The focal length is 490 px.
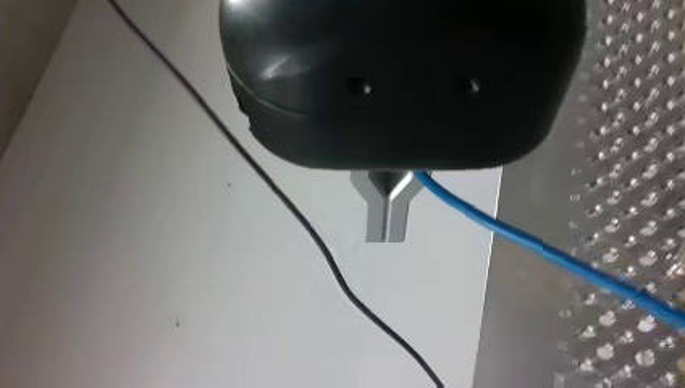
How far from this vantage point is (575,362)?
11.47 inches

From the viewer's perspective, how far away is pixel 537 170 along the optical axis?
1.148ft

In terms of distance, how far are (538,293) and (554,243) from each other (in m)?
0.036

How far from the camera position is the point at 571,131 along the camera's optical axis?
35.2 cm

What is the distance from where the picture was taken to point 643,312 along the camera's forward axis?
0.942ft

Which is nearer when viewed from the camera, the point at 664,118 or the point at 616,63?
the point at 664,118

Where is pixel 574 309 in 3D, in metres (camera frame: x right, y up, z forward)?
(0.139, -0.062, 0.304)

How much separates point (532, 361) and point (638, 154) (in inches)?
6.07

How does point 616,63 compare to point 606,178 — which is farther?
point 616,63

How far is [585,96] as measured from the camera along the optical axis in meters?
0.358

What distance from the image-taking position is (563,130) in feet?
1.164

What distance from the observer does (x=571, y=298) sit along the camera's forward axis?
307 millimetres

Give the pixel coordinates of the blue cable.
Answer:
[548,256]

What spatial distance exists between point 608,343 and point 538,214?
0.092 metres

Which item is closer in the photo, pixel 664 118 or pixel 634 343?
pixel 634 343

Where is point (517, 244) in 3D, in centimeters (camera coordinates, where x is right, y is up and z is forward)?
(11.5, -2.4, 33.4)

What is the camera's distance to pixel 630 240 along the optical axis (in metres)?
0.307

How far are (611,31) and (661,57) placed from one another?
0.043 m
